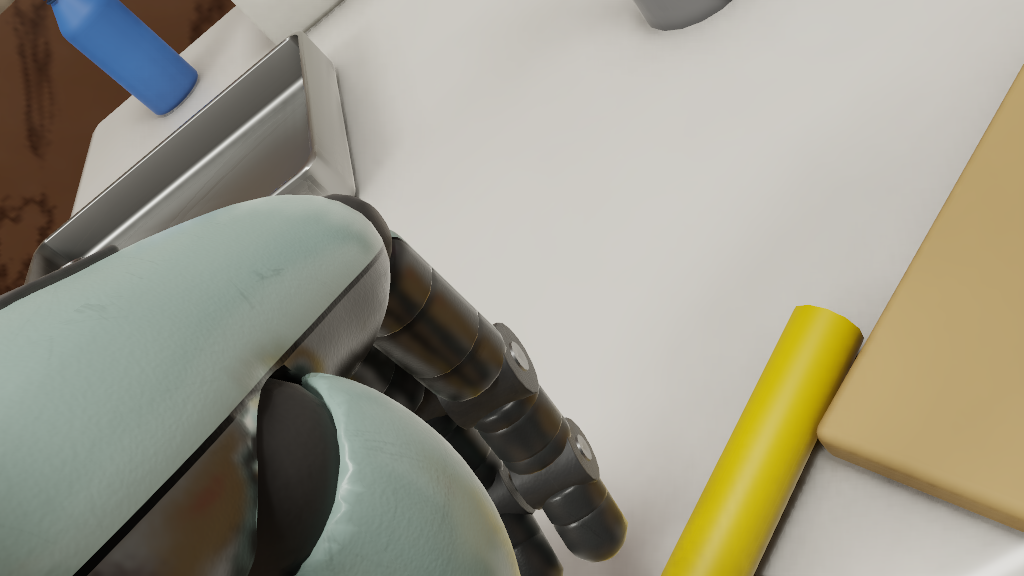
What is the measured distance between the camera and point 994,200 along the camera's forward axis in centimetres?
20.9

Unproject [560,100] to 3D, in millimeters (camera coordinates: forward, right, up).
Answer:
(362, 20, 76)

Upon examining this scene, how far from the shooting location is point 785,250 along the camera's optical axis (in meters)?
0.252

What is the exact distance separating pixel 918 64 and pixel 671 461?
0.139m

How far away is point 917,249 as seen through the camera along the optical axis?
0.228 meters

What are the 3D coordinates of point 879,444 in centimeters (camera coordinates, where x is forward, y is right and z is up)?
(19.1, 7.9, -3.3)

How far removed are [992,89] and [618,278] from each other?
0.382 feet

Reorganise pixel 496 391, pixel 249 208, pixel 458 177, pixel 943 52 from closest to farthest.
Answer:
pixel 249 208
pixel 496 391
pixel 943 52
pixel 458 177

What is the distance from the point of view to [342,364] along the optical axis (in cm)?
11.0

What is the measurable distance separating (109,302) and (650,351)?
0.637 ft

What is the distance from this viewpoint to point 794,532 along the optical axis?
204 millimetres

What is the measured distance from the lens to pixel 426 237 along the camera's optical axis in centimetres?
36.1

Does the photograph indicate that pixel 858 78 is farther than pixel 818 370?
Yes

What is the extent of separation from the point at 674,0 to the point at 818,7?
0.053 m

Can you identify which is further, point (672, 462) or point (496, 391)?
point (672, 462)

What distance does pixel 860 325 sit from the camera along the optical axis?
225 millimetres

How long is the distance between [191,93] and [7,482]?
637 millimetres

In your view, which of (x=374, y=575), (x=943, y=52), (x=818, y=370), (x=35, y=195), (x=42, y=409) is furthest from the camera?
(x=35, y=195)

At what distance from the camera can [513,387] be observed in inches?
6.63

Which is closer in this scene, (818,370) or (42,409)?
(42,409)

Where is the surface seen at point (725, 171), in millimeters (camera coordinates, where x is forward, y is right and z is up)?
(284, 68, 37)

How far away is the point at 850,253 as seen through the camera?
0.783 ft
